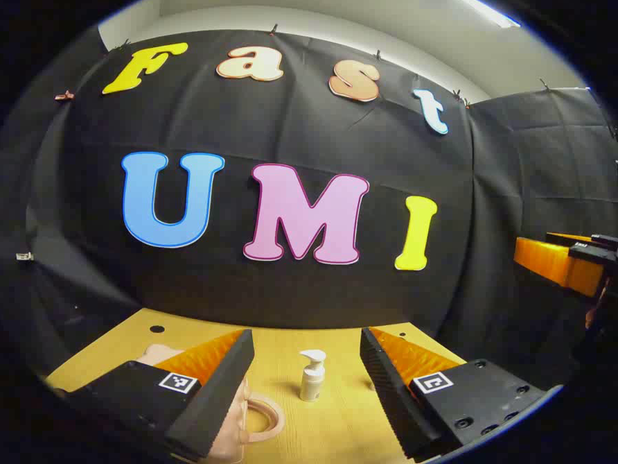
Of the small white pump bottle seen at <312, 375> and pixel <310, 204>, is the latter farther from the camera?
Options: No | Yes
Yes
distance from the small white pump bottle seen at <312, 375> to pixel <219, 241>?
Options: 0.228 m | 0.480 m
0.480 m
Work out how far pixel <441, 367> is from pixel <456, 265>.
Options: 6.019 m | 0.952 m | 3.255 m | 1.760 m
0.952 m
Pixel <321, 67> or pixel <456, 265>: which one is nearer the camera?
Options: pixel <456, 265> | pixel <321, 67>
pixel <321, 67>
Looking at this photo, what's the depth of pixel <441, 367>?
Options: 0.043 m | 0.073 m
0.073 m
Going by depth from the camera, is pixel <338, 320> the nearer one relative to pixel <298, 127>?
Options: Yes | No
No
